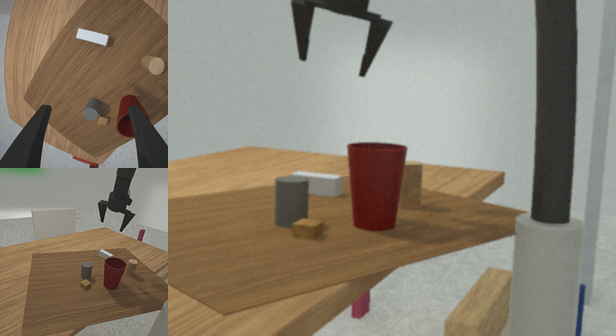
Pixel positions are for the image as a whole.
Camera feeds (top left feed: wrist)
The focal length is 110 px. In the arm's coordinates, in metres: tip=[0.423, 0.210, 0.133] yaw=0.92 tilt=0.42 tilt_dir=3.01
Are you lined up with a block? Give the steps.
Block: pixel (92, 36)
Spot straight below the gripper: (105, 69)
Offset right in the image ≈ -0.033 m
Offset up in the image ≈ 0.088 m
Image right, in the arm's axes = (cos(yaw), sin(yaw)) = (cos(0.92), sin(0.92)) = (0.606, 0.796)
Image up, in the arm's axes = (-sin(yaw), cos(yaw)) = (-0.796, 0.606)
Move = offset right · image right + offset up · image up = -0.033 · (0.606, 0.796) + 0.088 · (-0.796, 0.606) = (-0.090, 0.027) m
Target = tip + move = (0.423, 0.210) + (-0.090, 0.027) = (0.333, 0.237) m
Length of the move = √((-0.090)² + 0.027²) = 0.094 m
Lined up (within 0.02 m)? 0.094 ≥ 0.02, so no
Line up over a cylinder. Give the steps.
Cylinder: pixel (92, 109)
Spot straight below the gripper: (105, 69)
Offset right in the image ≈ -0.026 m
Offset up in the image ≈ -0.095 m
Image right, in the arm's axes = (cos(yaw), sin(yaw)) = (cos(0.92), sin(0.92)) = (0.606, 0.796)
Image up, in the arm's axes = (-sin(yaw), cos(yaw)) = (-0.796, 0.606)
Move = offset right · image right + offset up · image up = -0.026 · (0.606, 0.796) + (-0.095) · (-0.796, 0.606) = (0.060, -0.078) m
Target = tip + move = (0.423, 0.210) + (0.060, -0.078) = (0.483, 0.132) m
Length of the move = √(0.060² + (-0.078)²) = 0.098 m
Lined up before moving (within 0.02 m)? 0.098 ≥ 0.02, so no
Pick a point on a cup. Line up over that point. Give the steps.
Cup: pixel (125, 120)
Spot straight below the gripper: (105, 69)
Offset right in the image ≈ 0.069 m
Offset up in the image ≈ -0.126 m
Image right, in the arm's axes = (cos(yaw), sin(yaw)) = (cos(0.92), sin(0.92)) = (0.606, 0.796)
Image up, in the arm's axes = (-sin(yaw), cos(yaw)) = (-0.796, 0.606)
Move = offset right · image right + offset up · image up = 0.069 · (0.606, 0.796) + (-0.126) · (-0.796, 0.606) = (0.142, -0.021) m
Target = tip + move = (0.423, 0.210) + (0.142, -0.021) = (0.565, 0.189) m
Length of the move = √(0.142² + (-0.021)²) = 0.144 m
Lined up before moving (within 0.02 m)? 0.144 ≥ 0.02, so no
